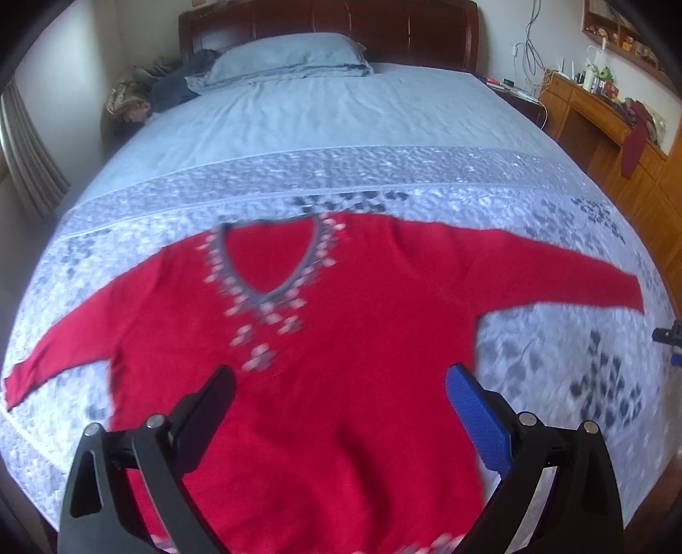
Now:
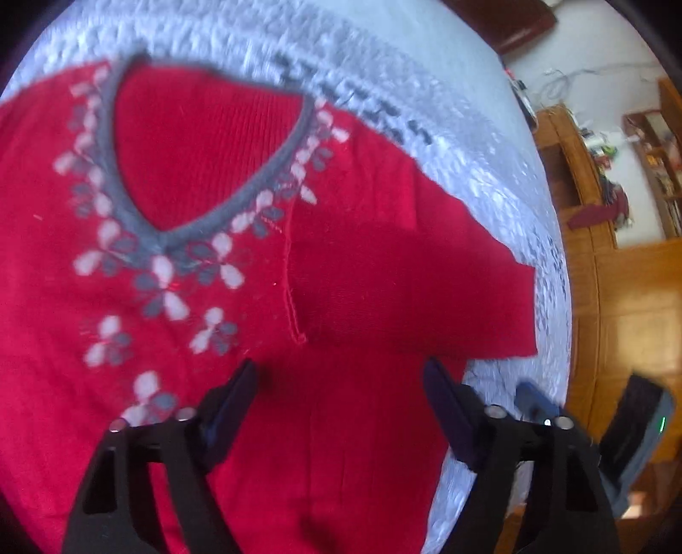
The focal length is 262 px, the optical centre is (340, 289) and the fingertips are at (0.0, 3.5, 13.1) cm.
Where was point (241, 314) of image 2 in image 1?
[304, 315]
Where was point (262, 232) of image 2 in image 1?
[310, 283]
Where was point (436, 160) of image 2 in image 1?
[414, 206]
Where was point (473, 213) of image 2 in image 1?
[455, 224]
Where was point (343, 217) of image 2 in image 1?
[351, 264]
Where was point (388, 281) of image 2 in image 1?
[384, 285]
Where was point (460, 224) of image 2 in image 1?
[443, 236]
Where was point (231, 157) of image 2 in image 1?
[288, 256]
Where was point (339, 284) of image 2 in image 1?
[353, 294]
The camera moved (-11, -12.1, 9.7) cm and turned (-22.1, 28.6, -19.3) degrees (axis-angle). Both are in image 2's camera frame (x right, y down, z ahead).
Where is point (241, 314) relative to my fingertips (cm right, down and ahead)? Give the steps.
Same point in image 1: (304, 315)
Lens distortion: small
With the camera's turn undone = (304, 315) rotated by (22.1, -28.6, 19.3) degrees = (152, 160)
Parallax in y = 160 - 314 = -154 px
Pixels from centre = 160 - 289 = -129 px
Depth = (focal length × move down - pixels from centre × move ahead) / parallax = (262 × (-12.1) - (-129) × 9.7) / (-154) = (-3170.2 - (-1251.3)) / (-154) = -1918.9 / (-154) = 12.5 cm
Right of the camera ≈ -5.0 cm
Down from the camera ≈ 1.2 cm
From the fingertips = (right, down, depth) - fingertips = (-5.0, 1.2, 12.5) - (0.0, 3.5, 13.1) = (-5.0, -2.3, -0.6) cm
Between the fingers? no
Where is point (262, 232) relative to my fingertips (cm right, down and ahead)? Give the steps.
Same point in image 1: (310, 283)
Lens distortion: small
With the camera's turn undone = (310, 283) rotated by (22.1, -28.6, 19.3) degrees = (171, 120)
Parallax in y = 120 - 232 = -112 px
Pixels from centre = 120 - 289 = -169 px
Depth = (focal length × move down - pixels from centre × move ahead) / parallax = (262 × (-12.1) - (-169) × 9.7) / (-112) = (-3170.2 - (-1639.3)) / (-112) = -1530.9 / (-112) = 13.7 cm
Right of the camera ≈ -4.3 cm
Down from the camera ≈ -3.1 cm
From the fingertips = (right, down, depth) - fingertips = (-4.3, -3.1, 13.7) - (0.0, 3.5, 13.1) = (-4.3, -6.6, 0.6) cm
Between the fingers? no
